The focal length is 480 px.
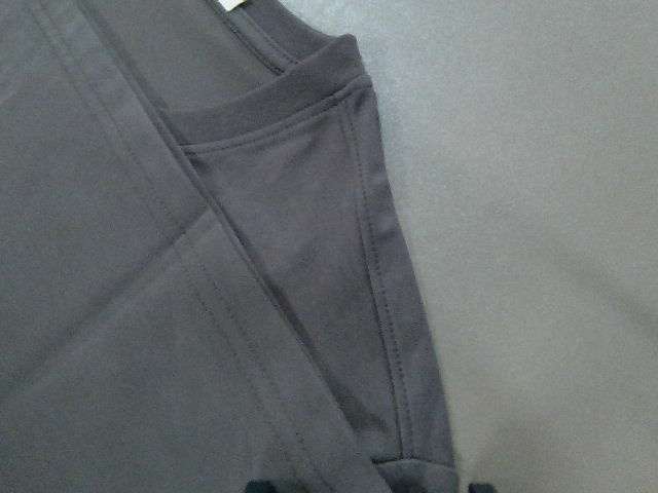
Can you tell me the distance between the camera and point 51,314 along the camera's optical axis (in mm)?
184

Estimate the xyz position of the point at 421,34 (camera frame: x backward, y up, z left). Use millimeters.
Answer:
(-184, 82, -35)

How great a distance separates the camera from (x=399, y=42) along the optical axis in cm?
18.5

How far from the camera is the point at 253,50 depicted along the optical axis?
0.194 m

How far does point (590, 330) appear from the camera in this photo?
0.492 ft

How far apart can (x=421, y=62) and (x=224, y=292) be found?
114 mm

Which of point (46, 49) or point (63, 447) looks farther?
point (46, 49)

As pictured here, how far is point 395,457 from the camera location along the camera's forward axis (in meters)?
0.151

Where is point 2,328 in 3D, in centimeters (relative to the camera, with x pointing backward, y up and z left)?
(-18.6, -3.3, 12.9)

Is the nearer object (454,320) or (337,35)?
(454,320)

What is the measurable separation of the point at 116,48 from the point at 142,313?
11.9cm

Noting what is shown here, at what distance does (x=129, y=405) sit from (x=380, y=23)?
0.174m

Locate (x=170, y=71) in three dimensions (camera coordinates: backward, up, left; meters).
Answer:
(-0.201, 0.073, 0.068)

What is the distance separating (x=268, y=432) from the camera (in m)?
0.160

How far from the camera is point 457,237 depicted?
16.4 cm

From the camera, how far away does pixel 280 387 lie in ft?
0.533

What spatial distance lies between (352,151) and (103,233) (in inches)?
4.04

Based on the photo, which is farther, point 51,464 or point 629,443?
point 51,464

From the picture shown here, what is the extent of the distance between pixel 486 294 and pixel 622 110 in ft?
0.262

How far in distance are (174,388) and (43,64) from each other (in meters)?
0.157

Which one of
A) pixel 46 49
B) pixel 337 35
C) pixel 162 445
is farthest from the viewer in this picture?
pixel 46 49

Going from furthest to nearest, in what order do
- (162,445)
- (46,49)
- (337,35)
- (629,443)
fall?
(46,49) → (337,35) → (162,445) → (629,443)

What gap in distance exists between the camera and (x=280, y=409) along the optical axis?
0.161 m
